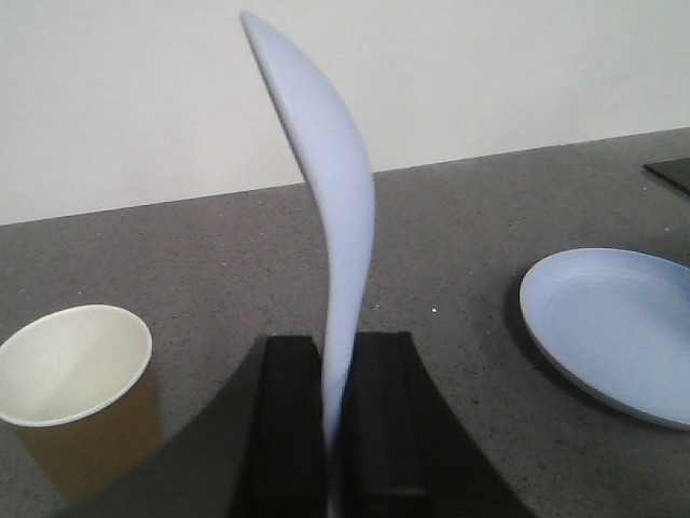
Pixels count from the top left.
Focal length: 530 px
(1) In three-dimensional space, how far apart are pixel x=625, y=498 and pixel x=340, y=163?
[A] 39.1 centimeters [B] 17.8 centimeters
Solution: A
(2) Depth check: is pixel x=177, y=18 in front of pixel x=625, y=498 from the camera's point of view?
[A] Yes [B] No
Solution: B
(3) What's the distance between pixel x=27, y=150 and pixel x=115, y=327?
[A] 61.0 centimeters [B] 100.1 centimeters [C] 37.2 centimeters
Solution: C
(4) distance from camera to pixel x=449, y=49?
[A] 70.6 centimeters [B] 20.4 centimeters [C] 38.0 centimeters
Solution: A
